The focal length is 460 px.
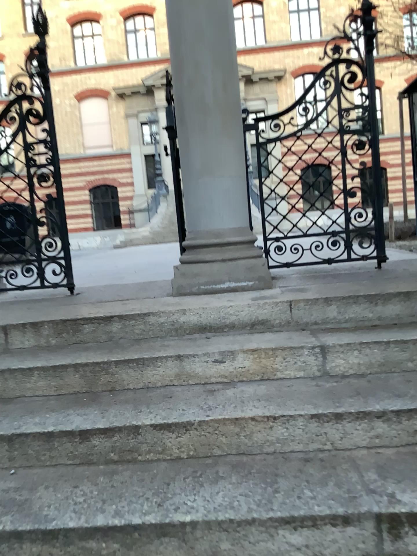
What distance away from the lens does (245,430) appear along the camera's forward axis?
150cm

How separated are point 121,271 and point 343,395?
312 centimetres

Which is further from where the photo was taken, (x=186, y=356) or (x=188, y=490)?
(x=186, y=356)

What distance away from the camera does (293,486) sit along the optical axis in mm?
1312

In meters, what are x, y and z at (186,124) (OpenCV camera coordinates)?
(-0.12, -0.85, 2.66)

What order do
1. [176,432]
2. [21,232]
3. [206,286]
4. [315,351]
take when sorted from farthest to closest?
[21,232], [206,286], [315,351], [176,432]

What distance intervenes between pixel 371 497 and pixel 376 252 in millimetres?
2142

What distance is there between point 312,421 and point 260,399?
0.21m

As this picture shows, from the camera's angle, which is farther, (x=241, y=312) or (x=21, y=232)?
(x=21, y=232)

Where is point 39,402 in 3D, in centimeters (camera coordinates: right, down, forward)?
(-66, 51, 181)

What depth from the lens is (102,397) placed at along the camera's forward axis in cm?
180

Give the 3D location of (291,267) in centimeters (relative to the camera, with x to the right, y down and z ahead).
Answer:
(60, -3, 333)

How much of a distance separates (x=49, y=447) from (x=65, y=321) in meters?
0.83

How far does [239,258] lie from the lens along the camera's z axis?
2.59m

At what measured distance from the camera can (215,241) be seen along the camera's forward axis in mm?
2650

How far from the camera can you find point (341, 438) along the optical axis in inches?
58.2

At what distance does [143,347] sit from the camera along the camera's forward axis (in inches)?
80.4

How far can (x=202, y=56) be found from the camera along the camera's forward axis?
2.59 metres

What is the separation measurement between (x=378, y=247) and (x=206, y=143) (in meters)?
1.38

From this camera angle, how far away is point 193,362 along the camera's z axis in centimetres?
189

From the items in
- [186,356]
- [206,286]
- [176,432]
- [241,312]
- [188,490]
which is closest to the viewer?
[188,490]

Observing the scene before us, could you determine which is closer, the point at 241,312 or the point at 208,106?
the point at 241,312

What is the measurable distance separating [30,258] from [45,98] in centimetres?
114
